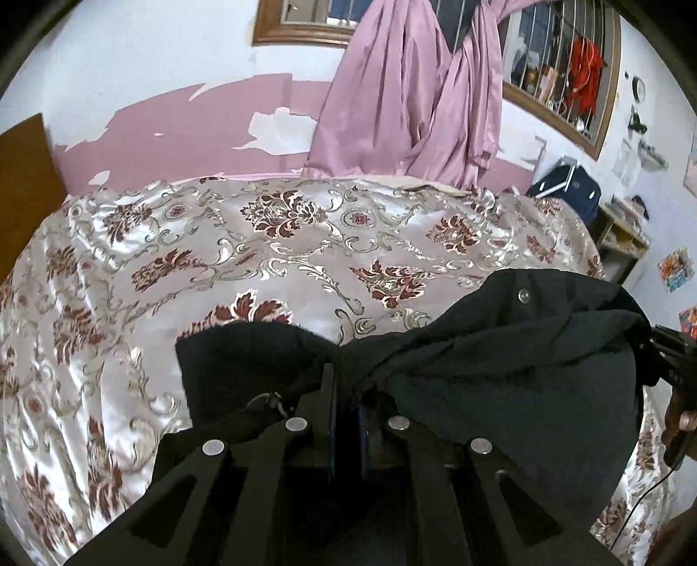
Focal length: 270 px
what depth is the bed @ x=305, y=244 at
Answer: 52.5 centimetres
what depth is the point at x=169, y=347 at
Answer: 27.5 centimetres
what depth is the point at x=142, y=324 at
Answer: 28.5 centimetres
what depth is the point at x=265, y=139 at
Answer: 74.0 centimetres
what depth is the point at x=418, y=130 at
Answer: 73.2 centimetres
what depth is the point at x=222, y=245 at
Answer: 48.0 centimetres
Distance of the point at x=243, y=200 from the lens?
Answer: 57.9 centimetres
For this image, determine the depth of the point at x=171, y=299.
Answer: 32.0 centimetres
